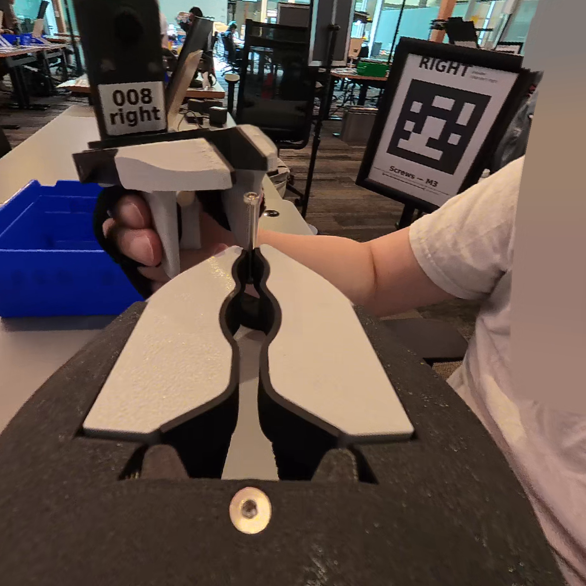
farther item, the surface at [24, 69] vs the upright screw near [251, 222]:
The surface at [24, 69].
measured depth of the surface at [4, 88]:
3.87 m.
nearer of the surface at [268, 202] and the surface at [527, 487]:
The surface at [527, 487].
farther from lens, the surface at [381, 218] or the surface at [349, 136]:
The surface at [349, 136].
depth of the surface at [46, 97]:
4.17 m.
